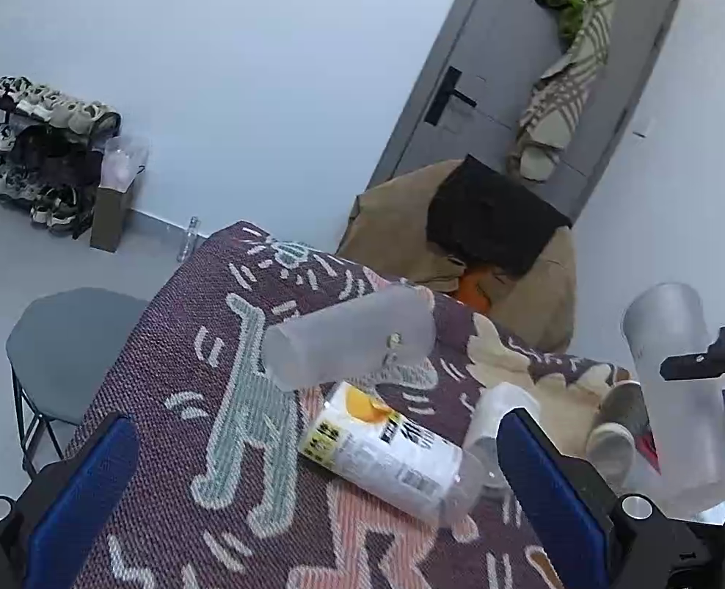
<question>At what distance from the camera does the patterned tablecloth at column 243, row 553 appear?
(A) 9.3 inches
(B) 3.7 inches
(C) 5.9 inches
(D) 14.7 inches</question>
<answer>(A) 9.3 inches</answer>
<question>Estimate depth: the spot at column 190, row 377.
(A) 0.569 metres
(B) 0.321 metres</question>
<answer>(B) 0.321 metres</answer>
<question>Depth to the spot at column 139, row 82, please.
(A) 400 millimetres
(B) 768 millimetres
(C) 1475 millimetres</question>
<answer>(C) 1475 millimetres</answer>
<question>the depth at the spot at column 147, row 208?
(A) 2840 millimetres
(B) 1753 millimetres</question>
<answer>(B) 1753 millimetres</answer>
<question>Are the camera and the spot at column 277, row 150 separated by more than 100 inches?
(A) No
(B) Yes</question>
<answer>(A) No</answer>
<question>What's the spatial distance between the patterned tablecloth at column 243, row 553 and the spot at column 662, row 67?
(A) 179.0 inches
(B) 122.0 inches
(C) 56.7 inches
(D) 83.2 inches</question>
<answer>(D) 83.2 inches</answer>
